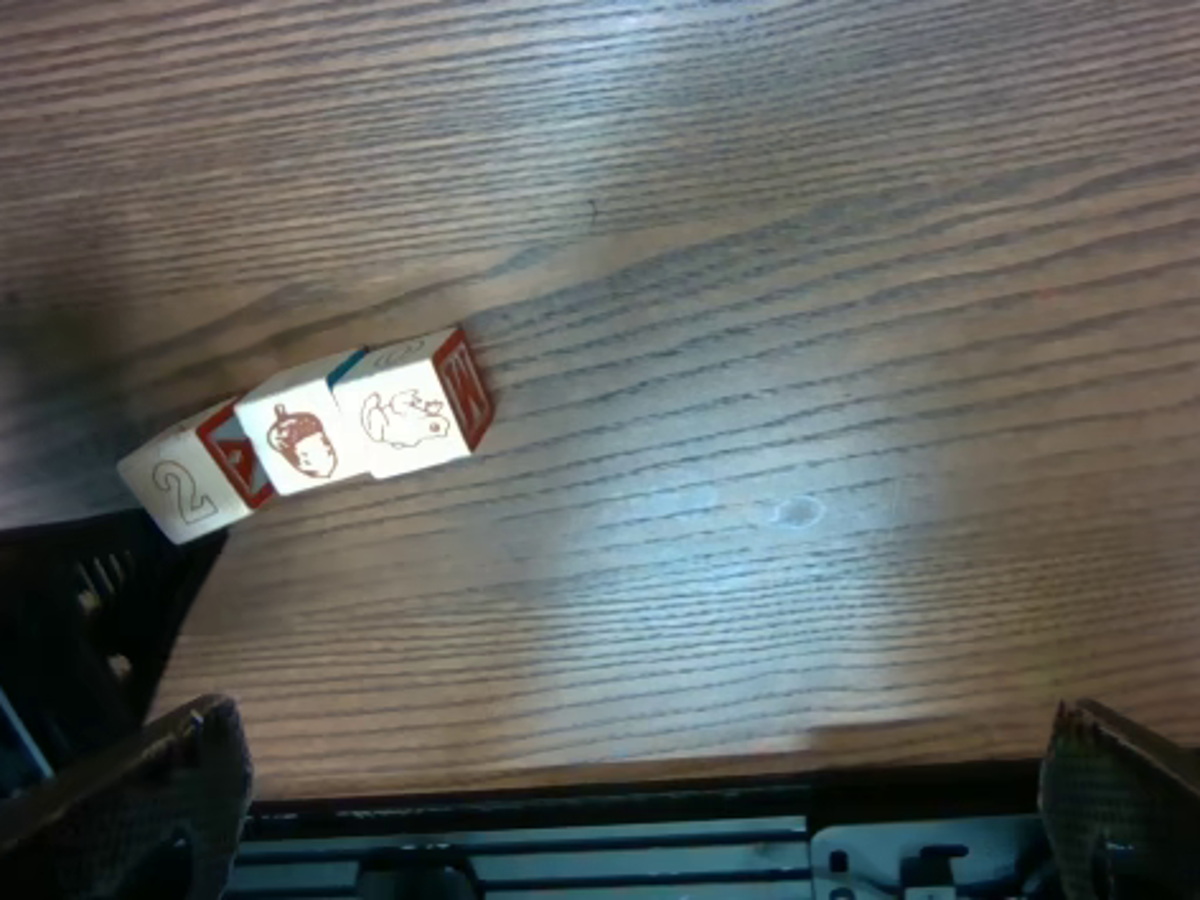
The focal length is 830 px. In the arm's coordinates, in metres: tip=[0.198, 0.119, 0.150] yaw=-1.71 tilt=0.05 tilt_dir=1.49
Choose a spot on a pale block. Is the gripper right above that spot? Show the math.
Pale block: pixel (194, 476)
Where the gripper would land: (673, 330)
Error right in the picture ~ -0.137 m
Error up in the picture ~ -0.038 m
Picture right, in the arm's axes = (cos(yaw), sin(yaw)) = (cos(-1.71), sin(-1.71)) = (-0.139, -0.990)
Picture up, in the arm's axes = (-sin(yaw), cos(yaw)) = (0.990, -0.139)
Move = error right * picture right + error up * picture up = -0.137 * (-0.139, -0.990) + (-0.038) * (0.990, -0.139) = (-0.019, 0.141) m
Goal = tip + move = (0.198, 0.119) + (-0.019, 0.141) = (0.179, 0.260) m
Length of the move = sqrt((-0.019)**2 + 0.141**2) = 0.142 m
Lined up (within 0.02 m)? 0.142 >= 0.02, so no
